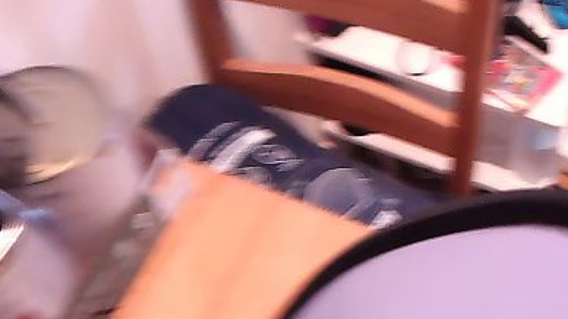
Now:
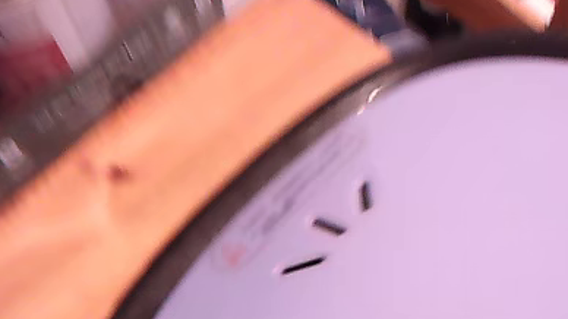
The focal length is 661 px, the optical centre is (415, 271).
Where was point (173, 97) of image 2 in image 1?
[143, 309]
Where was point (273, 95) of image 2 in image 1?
[228, 279]
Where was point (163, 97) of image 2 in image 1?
[134, 312]
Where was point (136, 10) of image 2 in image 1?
[92, 253]
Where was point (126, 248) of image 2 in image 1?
out of view
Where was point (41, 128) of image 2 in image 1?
out of view
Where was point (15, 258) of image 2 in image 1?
out of view
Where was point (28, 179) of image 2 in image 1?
out of view
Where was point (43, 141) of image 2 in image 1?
out of view
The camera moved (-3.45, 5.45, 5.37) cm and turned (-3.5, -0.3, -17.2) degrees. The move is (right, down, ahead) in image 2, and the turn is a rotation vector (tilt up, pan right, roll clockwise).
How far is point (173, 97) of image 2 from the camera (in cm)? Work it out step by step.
In image 1: (143, 309)
Lens distortion: small
Without the rotation = (143, 309) rotated by (3.5, 0.3, 17.2) degrees = (153, 188)
Parallax in y = 188 - 97 = 91 px
Pixels from centre = 188 - 271 = -83 px
Depth = (focal length * move down - pixels from centre * move ahead) / parallax = (661 * 5.45 - (-83) * 5.37) / 91 = (3602.45 - (-445.71)) / 91 = 4048.16 / 91 = 44.5 cm
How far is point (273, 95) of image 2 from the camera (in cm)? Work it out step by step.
In image 1: (228, 279)
Lens distortion: small
Without the rotation = (228, 279) rotated by (3.5, 0.3, 17.2) degrees = (243, 184)
Parallax in y = 184 - 95 = 89 px
Pixels from centre = 184 - 271 = -87 px
Depth = (focal length * move down - pixels from centre * move ahead) / parallax = (661 * 5.45 - (-87) * 5.37) / 89 = (3602.45 - (-467.19)) / 89 = 4069.64 / 89 = 45.7 cm
